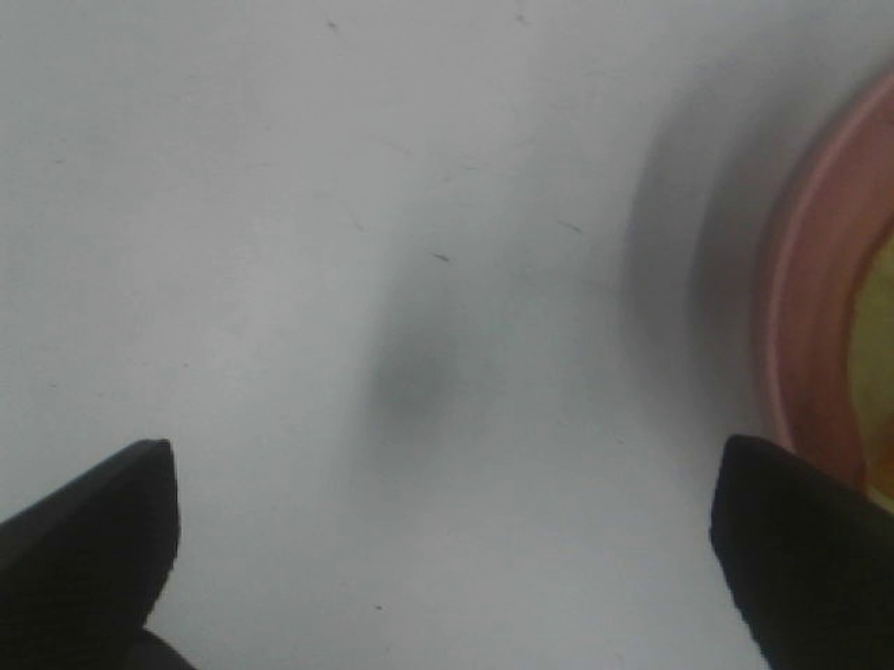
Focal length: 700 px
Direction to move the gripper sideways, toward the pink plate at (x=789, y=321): right.
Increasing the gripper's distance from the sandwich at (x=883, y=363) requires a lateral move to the left.
